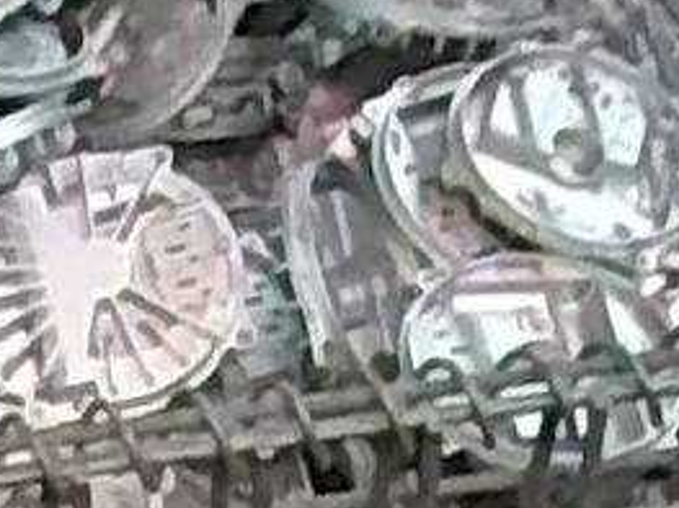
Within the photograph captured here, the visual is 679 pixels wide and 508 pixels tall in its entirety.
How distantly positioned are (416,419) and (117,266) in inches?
7.84

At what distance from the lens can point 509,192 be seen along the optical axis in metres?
0.76

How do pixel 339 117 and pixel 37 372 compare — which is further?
pixel 339 117

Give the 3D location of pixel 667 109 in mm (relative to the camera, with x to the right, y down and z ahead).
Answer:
(138, -62, 801)

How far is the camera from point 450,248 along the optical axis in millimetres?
754

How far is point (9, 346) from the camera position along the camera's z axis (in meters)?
0.66

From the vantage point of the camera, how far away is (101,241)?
693 millimetres

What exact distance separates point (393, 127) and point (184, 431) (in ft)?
0.95

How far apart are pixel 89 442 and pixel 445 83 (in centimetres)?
33.4

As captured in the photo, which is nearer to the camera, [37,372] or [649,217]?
[37,372]

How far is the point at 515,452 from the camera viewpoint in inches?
22.76

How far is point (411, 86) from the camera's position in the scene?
787mm

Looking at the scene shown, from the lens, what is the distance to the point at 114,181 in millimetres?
696

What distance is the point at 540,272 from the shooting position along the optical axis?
0.75 metres

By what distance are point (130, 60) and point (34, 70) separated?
0.04 meters

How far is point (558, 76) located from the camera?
794mm

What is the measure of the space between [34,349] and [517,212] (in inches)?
8.34

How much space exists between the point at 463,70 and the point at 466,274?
0.10m

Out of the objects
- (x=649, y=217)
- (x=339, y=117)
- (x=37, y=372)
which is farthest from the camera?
(x=339, y=117)

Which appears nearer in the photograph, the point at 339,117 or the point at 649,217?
the point at 649,217

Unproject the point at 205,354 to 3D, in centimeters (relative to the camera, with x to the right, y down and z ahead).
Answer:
(-5.0, 3.7, 68.4)

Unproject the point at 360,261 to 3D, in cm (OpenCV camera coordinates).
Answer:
(0.8, 0.3, 72.0)

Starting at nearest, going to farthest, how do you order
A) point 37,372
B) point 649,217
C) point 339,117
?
point 37,372
point 649,217
point 339,117
